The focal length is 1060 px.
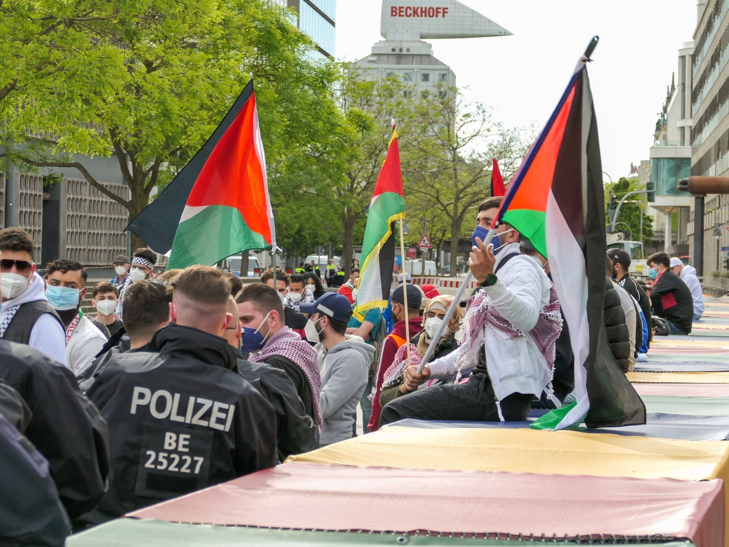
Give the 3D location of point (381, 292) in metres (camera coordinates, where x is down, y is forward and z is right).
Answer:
(0.16, 8.63, 0.14)

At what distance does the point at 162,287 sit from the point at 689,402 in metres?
3.52

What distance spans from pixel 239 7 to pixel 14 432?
1164 inches

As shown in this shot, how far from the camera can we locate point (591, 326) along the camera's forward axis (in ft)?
17.7

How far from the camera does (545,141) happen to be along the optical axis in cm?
581

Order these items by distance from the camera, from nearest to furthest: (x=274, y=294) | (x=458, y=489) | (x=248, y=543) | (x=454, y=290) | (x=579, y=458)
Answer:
1. (x=248, y=543)
2. (x=458, y=489)
3. (x=579, y=458)
4. (x=274, y=294)
5. (x=454, y=290)

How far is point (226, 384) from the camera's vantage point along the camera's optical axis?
4.21m

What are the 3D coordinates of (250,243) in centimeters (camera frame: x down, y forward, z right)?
(-23, 827, -89)

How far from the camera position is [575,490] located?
3875 mm

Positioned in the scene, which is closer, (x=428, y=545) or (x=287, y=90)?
(x=428, y=545)

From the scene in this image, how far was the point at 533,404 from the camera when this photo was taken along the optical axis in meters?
6.70

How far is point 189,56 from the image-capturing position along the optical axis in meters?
23.5

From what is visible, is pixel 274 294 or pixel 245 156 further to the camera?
pixel 245 156

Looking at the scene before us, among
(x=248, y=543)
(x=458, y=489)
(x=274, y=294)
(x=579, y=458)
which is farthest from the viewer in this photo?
(x=274, y=294)

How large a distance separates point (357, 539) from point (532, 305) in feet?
9.52

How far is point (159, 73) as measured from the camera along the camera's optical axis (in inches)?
888

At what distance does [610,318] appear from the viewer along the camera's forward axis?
776 centimetres

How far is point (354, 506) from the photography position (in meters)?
3.53

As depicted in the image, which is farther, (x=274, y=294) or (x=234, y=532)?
(x=274, y=294)

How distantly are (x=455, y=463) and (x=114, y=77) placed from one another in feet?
54.0

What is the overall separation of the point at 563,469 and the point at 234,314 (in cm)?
184

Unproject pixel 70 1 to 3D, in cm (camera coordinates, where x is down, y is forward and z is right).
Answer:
(-488, 1903, -529)

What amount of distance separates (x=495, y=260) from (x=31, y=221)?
3028 cm
